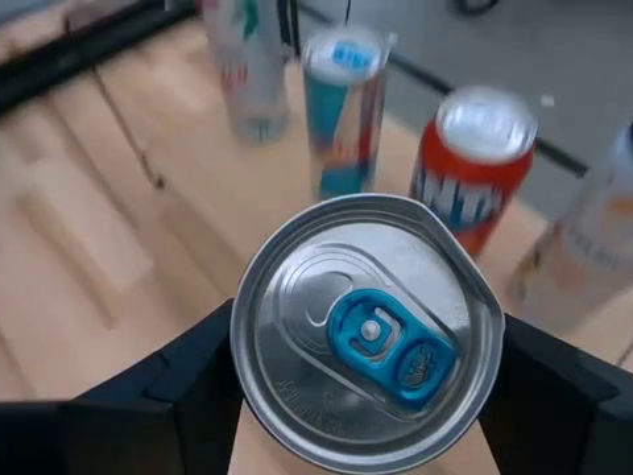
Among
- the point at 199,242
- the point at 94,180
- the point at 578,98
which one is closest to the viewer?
the point at 199,242

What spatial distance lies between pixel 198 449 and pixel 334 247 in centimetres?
4.3

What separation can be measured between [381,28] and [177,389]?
221.5 cm

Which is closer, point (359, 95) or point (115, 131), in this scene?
point (359, 95)

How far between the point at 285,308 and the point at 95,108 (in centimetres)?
53.1

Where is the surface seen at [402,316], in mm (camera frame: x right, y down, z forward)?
(16, 15, 80)

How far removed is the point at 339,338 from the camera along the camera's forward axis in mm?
80

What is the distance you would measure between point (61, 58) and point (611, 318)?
2.150 feet

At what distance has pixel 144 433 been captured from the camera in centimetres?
5.1

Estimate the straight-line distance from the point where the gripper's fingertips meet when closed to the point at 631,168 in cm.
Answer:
15.5

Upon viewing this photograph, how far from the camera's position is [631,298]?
1.011ft

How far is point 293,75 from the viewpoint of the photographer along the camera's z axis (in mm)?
460

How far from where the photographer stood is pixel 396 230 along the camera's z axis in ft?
0.290

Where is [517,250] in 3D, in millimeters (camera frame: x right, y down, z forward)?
(159, 10, 338)

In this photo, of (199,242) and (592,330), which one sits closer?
(592,330)

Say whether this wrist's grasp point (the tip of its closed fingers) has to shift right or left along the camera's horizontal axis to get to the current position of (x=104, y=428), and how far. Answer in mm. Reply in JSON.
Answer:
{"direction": "left", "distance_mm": 33}

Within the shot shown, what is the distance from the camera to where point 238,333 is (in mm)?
83

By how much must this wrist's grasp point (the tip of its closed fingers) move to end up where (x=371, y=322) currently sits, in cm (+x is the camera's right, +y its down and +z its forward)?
(-0.1, -0.3, -2.7)

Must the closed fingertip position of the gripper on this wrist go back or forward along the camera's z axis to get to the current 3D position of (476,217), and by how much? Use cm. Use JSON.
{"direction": "forward", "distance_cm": 15.2}

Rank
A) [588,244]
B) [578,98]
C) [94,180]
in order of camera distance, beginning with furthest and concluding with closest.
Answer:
1. [578,98]
2. [94,180]
3. [588,244]

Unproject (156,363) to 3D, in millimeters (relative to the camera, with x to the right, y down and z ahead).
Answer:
(-26, 21, 70)

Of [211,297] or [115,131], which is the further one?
[115,131]

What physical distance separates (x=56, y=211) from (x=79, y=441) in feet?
1.528

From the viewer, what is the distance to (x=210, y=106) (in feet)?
1.662

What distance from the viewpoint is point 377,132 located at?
0.303m

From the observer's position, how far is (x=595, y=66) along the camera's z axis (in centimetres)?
181.1

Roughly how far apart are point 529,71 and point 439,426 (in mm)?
2075
